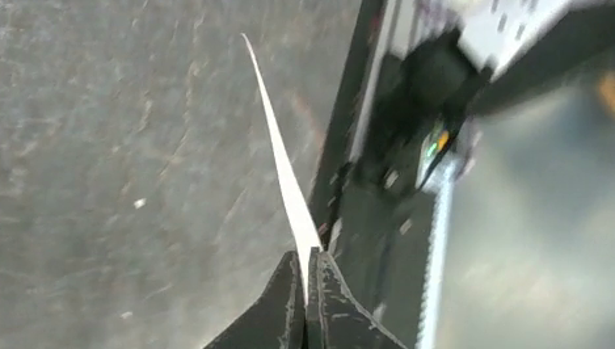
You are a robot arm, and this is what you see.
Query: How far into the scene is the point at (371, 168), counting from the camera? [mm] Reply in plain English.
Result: Depth: 615 mm.
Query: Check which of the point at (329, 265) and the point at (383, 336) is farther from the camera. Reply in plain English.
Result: The point at (329, 265) sits farther back.
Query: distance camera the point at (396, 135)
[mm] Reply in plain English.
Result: I'd say 642 mm.
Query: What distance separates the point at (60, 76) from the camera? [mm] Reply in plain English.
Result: Close to 519 mm.
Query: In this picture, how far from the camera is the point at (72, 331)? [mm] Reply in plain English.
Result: 432 mm, roughly.
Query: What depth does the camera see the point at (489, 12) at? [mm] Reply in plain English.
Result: The camera is 515 mm from the point at (489, 12).
